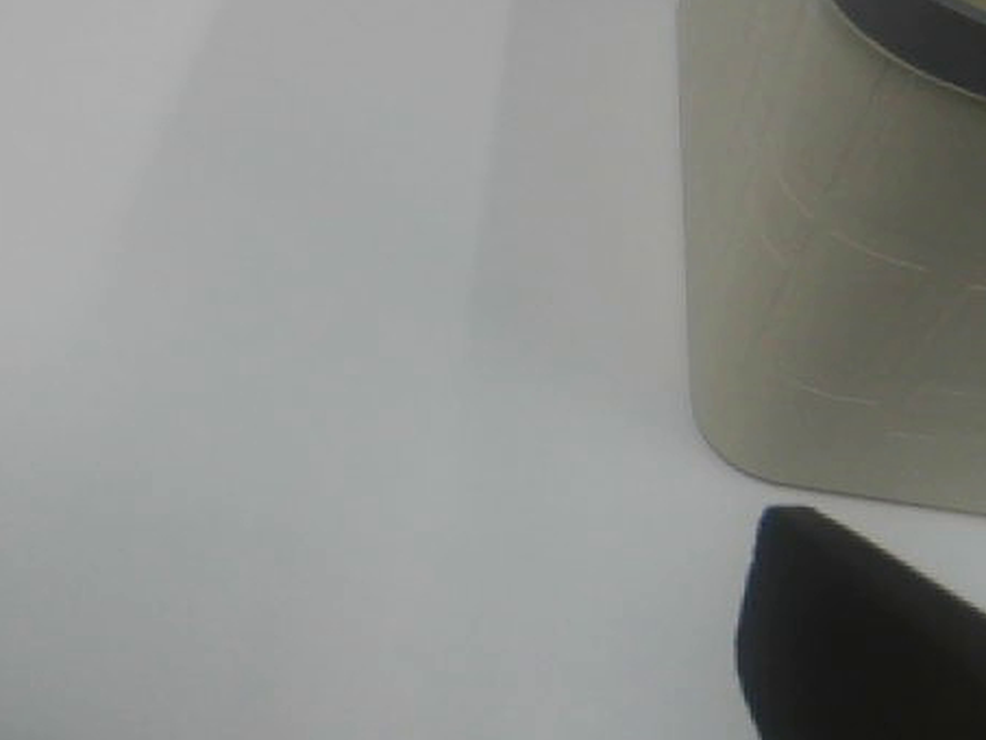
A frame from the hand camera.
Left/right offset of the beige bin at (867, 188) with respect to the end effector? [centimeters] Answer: Something like 14.2 centimeters right.
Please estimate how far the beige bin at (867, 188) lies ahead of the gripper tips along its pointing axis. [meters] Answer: Roughly 0.177 meters.
